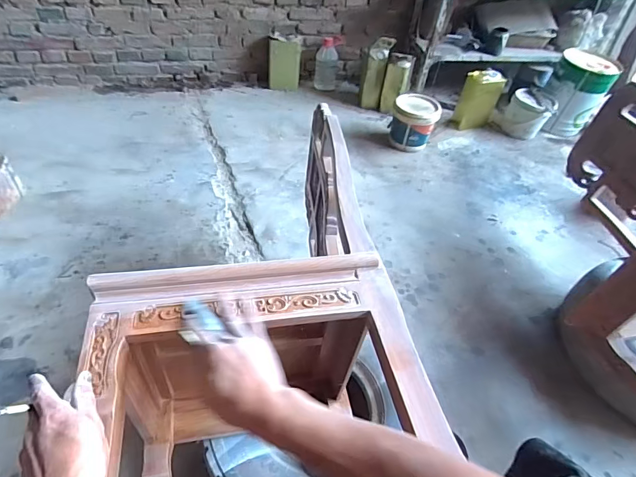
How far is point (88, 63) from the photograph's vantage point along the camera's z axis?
1.894 meters

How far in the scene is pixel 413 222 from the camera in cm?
150.3

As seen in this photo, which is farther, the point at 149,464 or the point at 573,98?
the point at 573,98

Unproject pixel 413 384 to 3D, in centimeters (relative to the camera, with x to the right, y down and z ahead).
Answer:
(11.6, 17.9, 48.7)

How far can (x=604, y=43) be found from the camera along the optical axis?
78.95 inches

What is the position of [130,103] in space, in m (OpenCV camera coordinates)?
(-0.903, -0.647, 1.857)

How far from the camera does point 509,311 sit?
1273 mm

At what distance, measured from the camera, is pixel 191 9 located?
1847mm

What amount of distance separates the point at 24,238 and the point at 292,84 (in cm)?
142.1

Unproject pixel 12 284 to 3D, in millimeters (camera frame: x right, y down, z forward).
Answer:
(-945, 143, 1168)

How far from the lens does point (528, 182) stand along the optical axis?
173.7cm

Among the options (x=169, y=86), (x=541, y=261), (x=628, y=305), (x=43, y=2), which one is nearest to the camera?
(x=628, y=305)

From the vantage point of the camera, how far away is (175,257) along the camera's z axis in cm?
129.3

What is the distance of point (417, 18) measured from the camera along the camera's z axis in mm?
2013

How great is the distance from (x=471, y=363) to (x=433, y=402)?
29.50 inches

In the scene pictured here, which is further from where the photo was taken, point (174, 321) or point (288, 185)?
point (288, 185)

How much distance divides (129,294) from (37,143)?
1.580m

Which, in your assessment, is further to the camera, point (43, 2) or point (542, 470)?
point (43, 2)

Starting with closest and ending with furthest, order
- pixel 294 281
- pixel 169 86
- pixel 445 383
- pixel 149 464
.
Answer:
pixel 294 281
pixel 149 464
pixel 445 383
pixel 169 86

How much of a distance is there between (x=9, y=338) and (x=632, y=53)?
293.6 cm

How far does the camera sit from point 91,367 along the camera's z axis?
44.3 centimetres

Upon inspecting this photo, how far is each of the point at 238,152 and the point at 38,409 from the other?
1.419m

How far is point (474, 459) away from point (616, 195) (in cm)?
95.8
